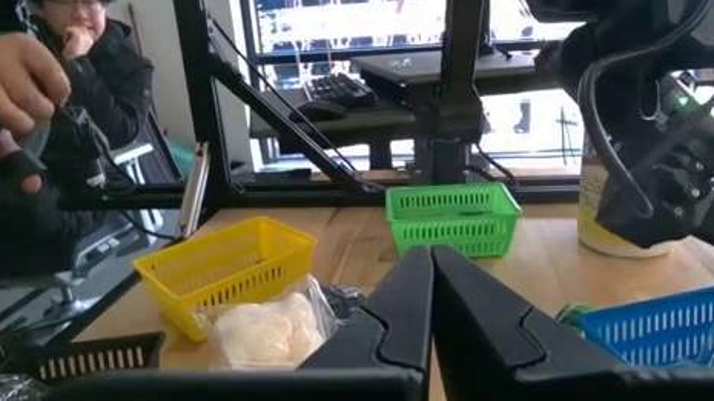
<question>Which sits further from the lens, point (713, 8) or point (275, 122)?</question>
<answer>point (275, 122)</answer>
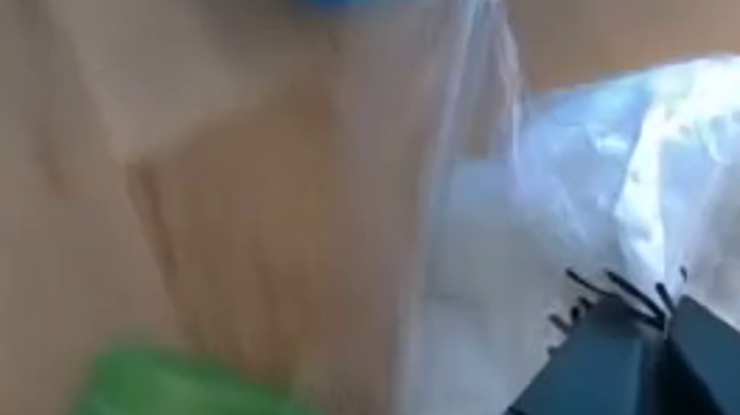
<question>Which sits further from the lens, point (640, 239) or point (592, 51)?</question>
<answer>point (592, 51)</answer>
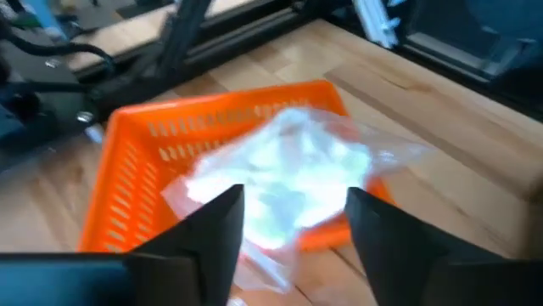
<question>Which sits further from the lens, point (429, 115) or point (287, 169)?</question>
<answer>point (429, 115)</answer>
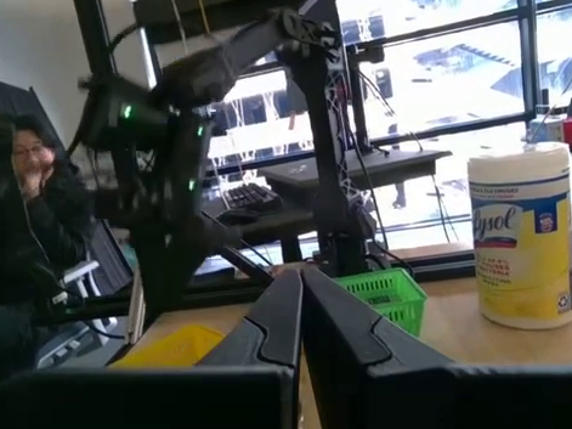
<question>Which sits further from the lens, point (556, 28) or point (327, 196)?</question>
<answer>point (556, 28)</answer>
